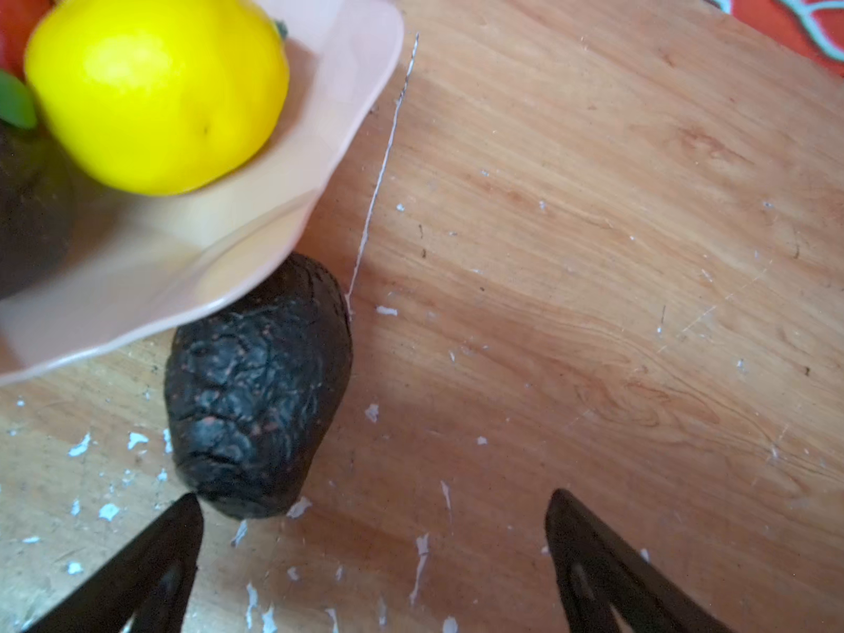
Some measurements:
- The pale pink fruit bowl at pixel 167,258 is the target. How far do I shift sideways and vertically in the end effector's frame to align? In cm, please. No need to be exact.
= left 8; up 5
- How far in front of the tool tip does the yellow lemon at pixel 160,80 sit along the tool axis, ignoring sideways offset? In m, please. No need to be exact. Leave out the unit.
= 0.06
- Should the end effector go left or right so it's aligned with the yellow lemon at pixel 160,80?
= left
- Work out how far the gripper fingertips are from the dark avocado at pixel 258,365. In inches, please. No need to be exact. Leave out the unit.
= 2
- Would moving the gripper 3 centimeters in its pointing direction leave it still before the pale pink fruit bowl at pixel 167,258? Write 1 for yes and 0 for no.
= 1
